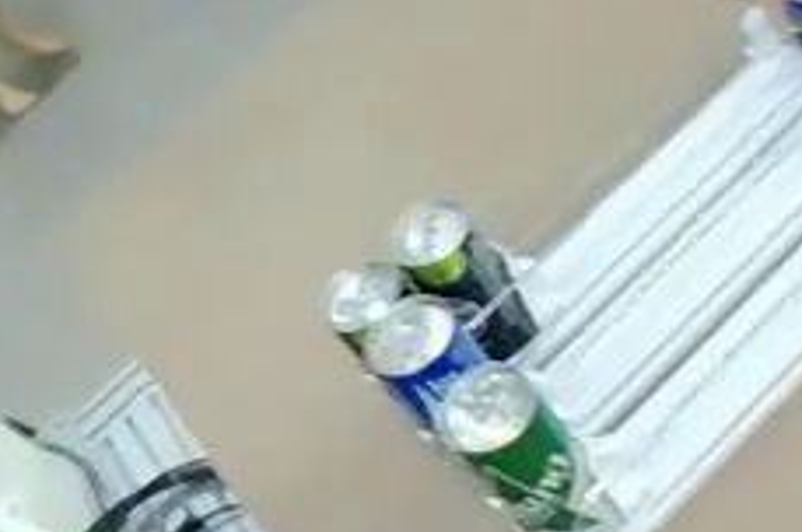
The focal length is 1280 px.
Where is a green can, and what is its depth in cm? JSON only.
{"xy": [495, 421], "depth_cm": 61.6}
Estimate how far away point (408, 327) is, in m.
0.681
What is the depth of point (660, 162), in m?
0.877
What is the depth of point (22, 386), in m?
2.551
